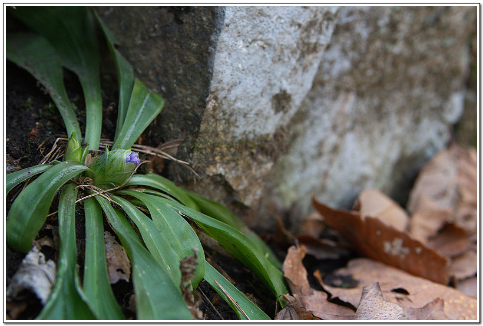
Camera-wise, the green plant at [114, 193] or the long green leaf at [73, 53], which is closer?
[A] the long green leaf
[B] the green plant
B
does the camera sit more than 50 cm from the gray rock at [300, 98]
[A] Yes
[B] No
B
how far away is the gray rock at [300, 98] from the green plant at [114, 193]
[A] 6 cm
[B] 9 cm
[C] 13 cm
C
